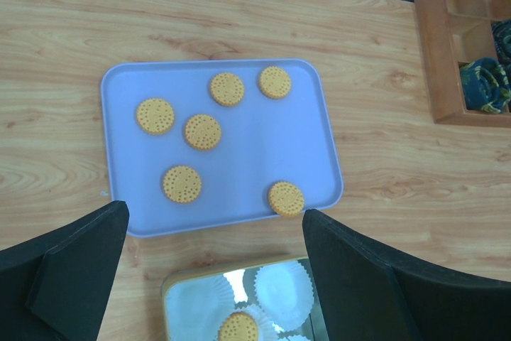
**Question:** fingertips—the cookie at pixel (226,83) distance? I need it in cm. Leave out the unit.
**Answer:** 30.7

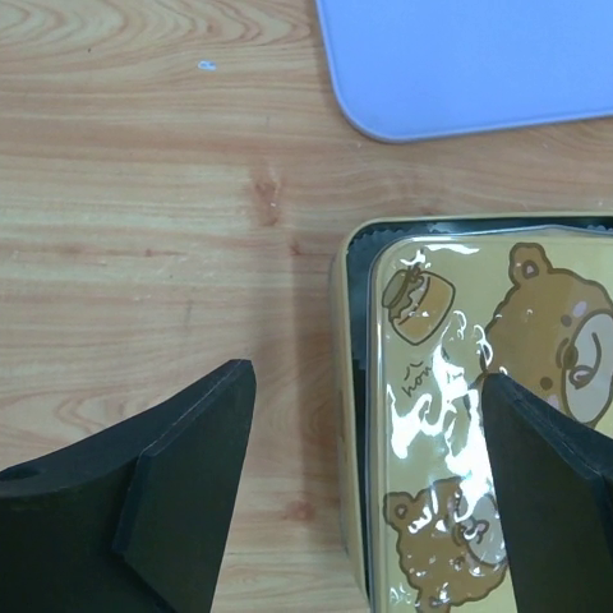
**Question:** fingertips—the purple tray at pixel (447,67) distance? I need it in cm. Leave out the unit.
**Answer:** 23.9

